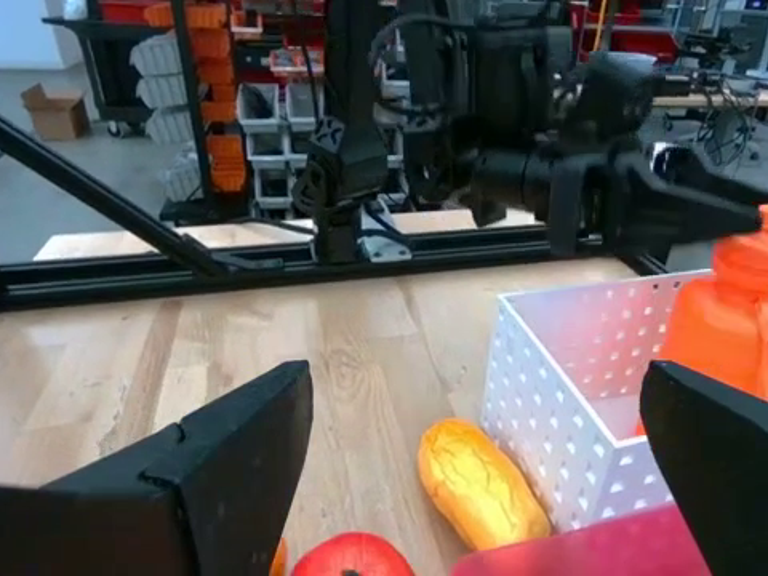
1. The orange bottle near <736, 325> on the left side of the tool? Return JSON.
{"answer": false}
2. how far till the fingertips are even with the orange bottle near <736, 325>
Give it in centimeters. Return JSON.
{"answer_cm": 18.1}
